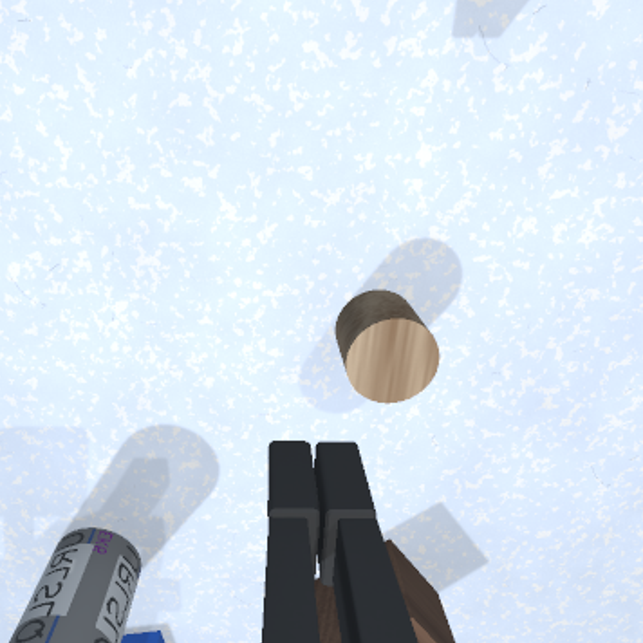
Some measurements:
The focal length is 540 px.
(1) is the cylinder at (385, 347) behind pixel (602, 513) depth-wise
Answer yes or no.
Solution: no
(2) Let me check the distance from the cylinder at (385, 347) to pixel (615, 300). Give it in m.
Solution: 0.121 m
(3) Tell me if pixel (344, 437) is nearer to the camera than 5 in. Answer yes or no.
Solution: no
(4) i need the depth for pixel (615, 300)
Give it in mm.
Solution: 275 mm
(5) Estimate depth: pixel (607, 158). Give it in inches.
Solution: 9.9 in
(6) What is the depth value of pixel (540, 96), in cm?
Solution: 24.1 cm
